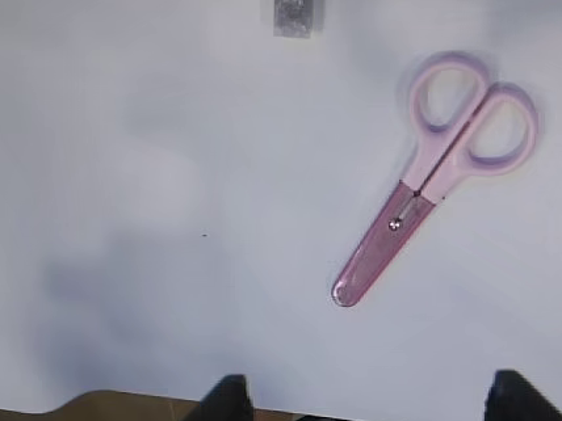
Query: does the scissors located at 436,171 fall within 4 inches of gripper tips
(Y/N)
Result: N
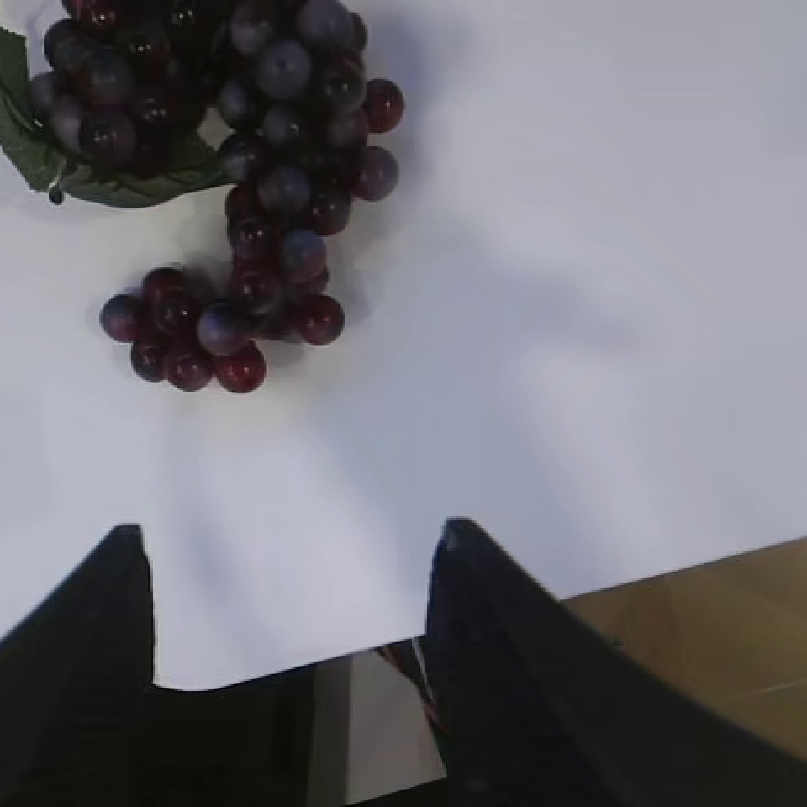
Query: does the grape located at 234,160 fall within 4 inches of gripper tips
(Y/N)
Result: N
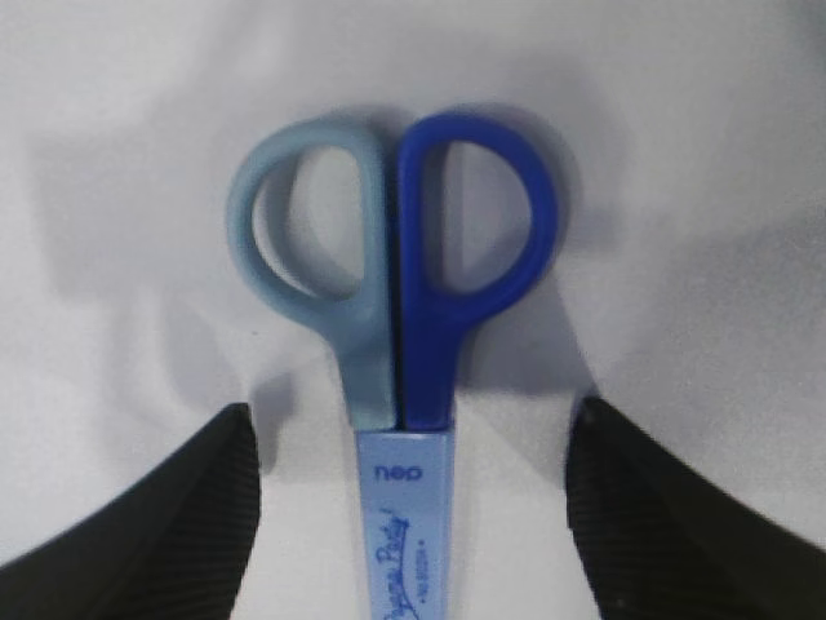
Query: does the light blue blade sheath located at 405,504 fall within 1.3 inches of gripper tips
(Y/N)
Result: Y
